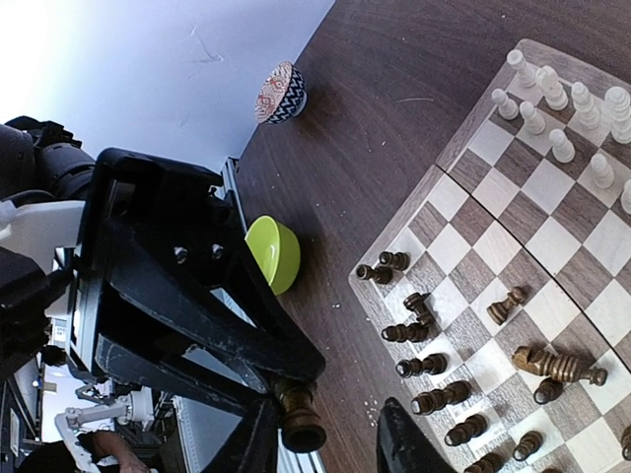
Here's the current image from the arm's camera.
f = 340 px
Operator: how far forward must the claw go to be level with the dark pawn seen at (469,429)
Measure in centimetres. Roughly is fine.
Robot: 5 cm.
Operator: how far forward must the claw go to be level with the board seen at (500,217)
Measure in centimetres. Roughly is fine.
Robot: 14 cm.
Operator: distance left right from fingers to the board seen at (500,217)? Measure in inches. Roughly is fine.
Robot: 5 in right or so.
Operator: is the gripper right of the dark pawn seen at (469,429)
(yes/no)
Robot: no
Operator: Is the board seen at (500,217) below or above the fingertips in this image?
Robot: In the image, the board seen at (500,217) is above the fingertips.
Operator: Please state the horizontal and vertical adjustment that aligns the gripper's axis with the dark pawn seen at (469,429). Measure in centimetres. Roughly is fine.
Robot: Move the gripper 10 cm right and 10 cm down.
